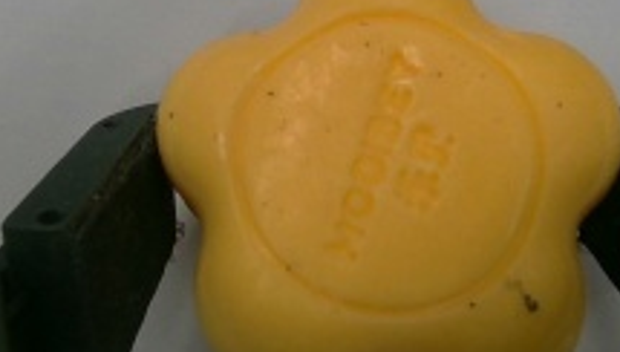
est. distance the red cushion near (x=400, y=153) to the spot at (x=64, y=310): no red cushion in this image
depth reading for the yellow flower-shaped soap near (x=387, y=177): 2.9 inches
